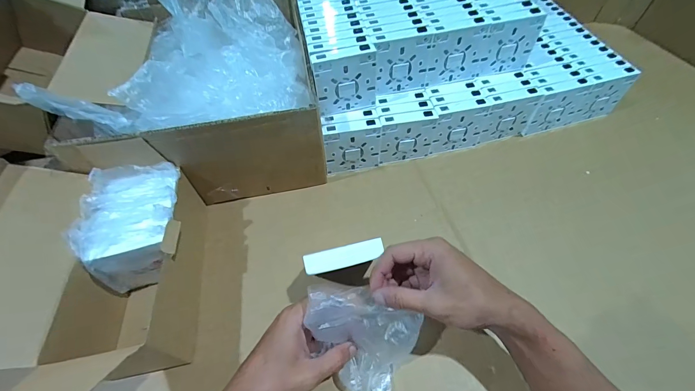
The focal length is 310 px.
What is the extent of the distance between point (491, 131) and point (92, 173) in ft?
1.880

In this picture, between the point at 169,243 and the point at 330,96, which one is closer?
the point at 169,243

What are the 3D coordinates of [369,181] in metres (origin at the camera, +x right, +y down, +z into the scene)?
(0.037, -0.023, 0.506)

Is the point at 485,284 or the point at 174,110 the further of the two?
the point at 174,110

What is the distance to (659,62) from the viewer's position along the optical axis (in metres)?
0.701

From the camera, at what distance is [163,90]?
0.393m

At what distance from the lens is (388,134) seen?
0.463 metres

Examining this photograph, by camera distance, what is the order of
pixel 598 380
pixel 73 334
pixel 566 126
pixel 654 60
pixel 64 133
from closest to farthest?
pixel 598 380, pixel 73 334, pixel 64 133, pixel 566 126, pixel 654 60

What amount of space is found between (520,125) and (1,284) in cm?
70.1

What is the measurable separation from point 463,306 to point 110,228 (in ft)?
1.218

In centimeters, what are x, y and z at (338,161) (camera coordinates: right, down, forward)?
(-1.4, -5.3, 48.5)

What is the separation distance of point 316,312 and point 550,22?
67.7 centimetres

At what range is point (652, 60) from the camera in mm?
711

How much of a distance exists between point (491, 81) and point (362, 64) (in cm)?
23.1

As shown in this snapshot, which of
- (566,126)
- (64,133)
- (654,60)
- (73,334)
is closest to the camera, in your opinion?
(73,334)

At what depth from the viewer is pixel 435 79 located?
1.596 feet

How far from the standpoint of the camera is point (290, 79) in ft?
1.517

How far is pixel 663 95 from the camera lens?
72.1 cm

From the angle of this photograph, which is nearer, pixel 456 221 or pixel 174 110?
pixel 174 110

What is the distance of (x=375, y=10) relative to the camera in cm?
46.0

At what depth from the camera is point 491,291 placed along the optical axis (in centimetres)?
27.4

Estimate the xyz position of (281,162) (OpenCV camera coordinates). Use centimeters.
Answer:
(-9.4, -4.7, 43.7)

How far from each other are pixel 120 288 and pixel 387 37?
0.466 metres
